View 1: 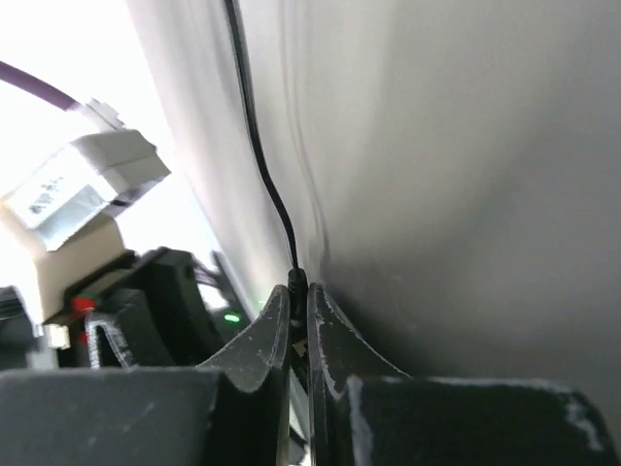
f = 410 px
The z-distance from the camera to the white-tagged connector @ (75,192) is 5.2 inches.
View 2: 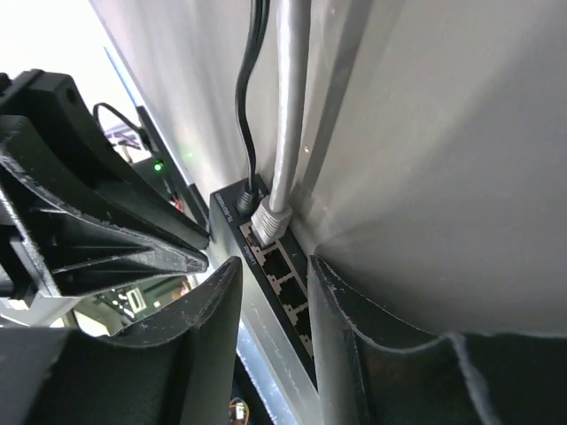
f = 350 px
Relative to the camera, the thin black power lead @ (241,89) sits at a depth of 3.7 inches.
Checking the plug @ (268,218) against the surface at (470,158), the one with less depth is the surface at (470,158).
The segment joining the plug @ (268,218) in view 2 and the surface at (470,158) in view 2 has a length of 3.1 inches.
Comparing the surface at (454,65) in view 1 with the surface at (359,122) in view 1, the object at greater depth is the surface at (359,122) in view 1.
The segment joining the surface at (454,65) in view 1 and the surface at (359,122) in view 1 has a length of 1.2 inches.
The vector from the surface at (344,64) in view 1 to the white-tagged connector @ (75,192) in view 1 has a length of 4.0 inches.
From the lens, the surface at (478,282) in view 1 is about 2.7 inches away.
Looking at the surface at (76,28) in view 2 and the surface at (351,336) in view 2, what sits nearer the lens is the surface at (351,336) in view 2.
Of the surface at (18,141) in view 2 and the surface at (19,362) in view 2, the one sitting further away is the surface at (18,141) in view 2.
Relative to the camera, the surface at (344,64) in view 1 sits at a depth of 3.1 inches.
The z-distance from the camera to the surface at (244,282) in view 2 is 7.0 inches.
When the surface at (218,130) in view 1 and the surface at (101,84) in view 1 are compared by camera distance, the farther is the surface at (101,84) in view 1.
